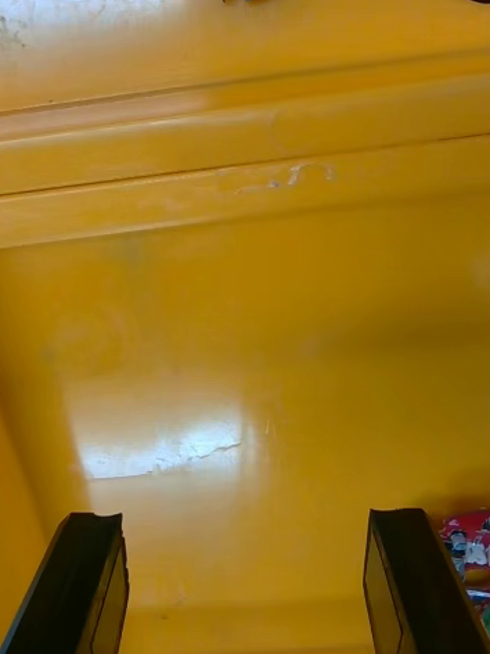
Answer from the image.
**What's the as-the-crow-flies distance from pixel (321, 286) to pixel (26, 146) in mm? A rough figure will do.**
~126mm

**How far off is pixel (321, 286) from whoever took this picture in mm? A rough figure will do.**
~224mm

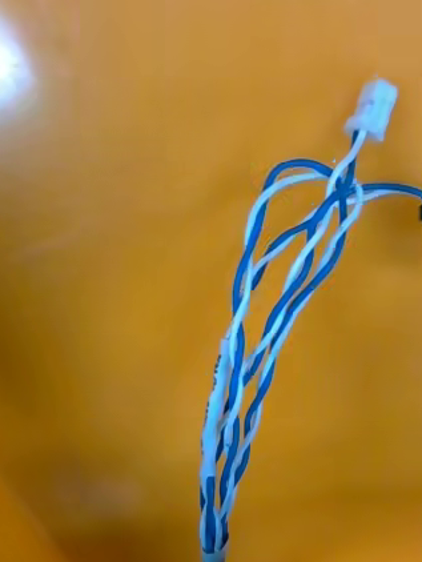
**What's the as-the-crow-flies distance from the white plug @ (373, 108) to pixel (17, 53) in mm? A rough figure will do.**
~63mm

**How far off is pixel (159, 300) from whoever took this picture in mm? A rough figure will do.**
~113mm

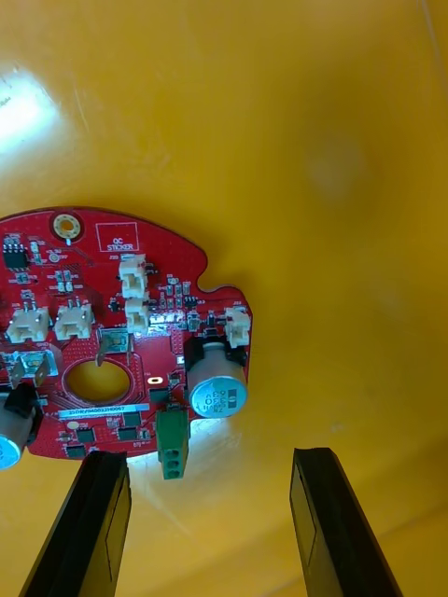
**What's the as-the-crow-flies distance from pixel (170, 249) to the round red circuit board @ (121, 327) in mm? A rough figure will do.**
~26mm

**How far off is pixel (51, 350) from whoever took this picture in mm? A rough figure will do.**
~102mm

